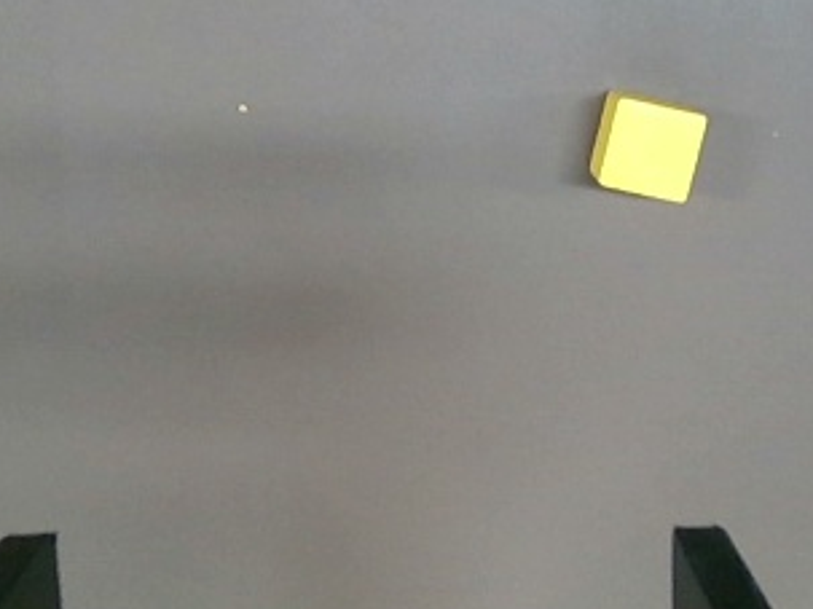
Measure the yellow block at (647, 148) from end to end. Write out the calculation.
Real span ≈ 5.3 cm
Edge pixels: (599, 136), (695, 160)
Span in the image = √((695 - 599)² + (160 - 136)²) = 99 px
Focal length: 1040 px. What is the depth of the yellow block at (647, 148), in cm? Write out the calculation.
Distance = focal length · real span / span in the image = 1040 · 5.3 / 99 = 55.7 cm
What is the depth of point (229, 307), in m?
0.64
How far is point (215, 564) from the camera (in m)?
0.67
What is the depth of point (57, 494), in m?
0.66
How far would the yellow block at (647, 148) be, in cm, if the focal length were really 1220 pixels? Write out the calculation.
Distance = focal length · real span / span in the image = 1220 · 5.3 / 99 = 65.3 cm
